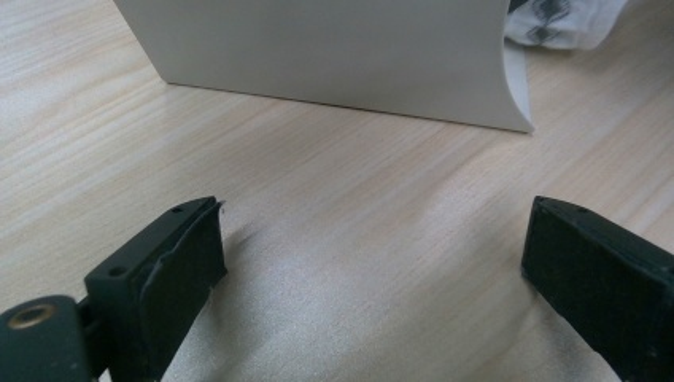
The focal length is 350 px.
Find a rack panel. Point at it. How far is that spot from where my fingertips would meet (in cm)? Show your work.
Where the fingertips would meet: at (366, 214), depth ≈ 11.4 cm
Rack panel: at (318, 48), depth ≈ 10.7 cm
Forward = object depth - fingertip depth = 10.7 - 11.4 = -0.7 cm
Right of the fingertips ≈ -1.5 cm
Down from the fingertips ≈ -5.2 cm
Total distance = sqrt(forward^2 + right^2 + down^2) = sqrt((-0.7)^2 + (-1.5)^2 + (-5.2)^2) = 5.5 cm
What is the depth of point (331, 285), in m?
0.100
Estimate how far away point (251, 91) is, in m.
0.132
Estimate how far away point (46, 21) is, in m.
0.154
